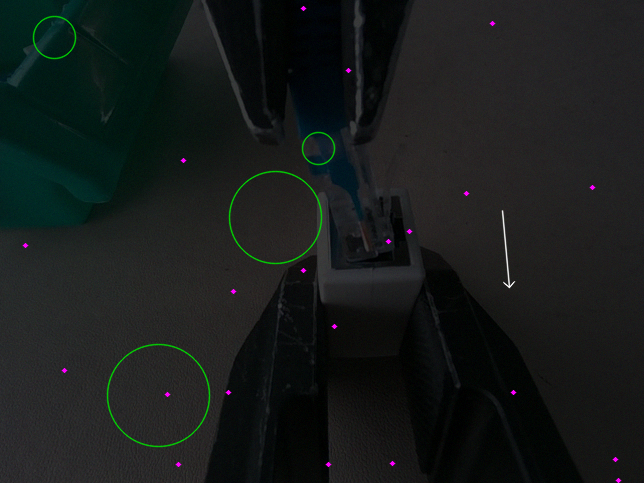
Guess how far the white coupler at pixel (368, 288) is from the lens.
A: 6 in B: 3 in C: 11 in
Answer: B
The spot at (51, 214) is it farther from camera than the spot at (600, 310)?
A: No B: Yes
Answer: B
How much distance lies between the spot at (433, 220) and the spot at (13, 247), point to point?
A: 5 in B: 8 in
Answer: A
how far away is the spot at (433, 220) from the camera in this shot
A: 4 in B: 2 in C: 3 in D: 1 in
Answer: A
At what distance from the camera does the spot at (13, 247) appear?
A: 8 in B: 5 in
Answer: B
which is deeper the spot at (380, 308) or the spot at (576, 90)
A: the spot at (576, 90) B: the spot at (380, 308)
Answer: A
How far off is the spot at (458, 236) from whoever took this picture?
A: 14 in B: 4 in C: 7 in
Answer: B
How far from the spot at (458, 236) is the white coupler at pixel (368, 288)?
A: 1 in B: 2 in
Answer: B
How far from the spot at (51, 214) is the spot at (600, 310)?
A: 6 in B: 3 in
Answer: A
